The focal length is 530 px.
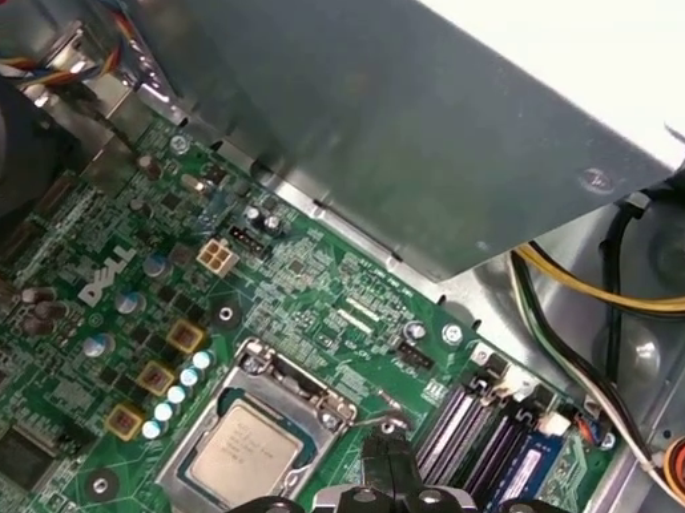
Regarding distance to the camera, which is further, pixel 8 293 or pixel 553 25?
pixel 8 293

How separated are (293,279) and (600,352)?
133mm

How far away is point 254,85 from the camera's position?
0.15 m

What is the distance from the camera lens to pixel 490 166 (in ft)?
0.34

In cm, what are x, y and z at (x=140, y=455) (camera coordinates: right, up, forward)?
(-7.4, -7.3, 19.5)

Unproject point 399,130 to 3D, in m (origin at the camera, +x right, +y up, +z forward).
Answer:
(0.012, 0.027, 0.114)

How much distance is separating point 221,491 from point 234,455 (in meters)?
0.01

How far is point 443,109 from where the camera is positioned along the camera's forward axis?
9.4 centimetres

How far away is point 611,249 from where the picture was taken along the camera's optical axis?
0.22 metres

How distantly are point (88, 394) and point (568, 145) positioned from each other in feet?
0.61

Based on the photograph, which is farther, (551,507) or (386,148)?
(386,148)

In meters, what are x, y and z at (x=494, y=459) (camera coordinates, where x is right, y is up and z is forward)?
(0.056, -0.075, 0.192)

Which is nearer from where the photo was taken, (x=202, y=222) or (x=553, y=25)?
(x=553, y=25)

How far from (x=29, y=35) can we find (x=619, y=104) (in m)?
0.17

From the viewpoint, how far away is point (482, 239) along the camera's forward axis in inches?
5.54

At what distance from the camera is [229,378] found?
7.65 inches

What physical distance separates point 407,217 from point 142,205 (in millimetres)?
103

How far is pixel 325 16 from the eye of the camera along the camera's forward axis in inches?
3.61

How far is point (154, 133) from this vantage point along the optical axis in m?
0.21

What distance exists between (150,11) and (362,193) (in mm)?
80

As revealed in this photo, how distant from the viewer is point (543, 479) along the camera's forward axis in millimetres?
182

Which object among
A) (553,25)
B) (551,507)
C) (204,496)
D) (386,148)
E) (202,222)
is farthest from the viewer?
(202,222)

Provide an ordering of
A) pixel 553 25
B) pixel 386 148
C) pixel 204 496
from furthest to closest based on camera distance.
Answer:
1. pixel 204 496
2. pixel 386 148
3. pixel 553 25
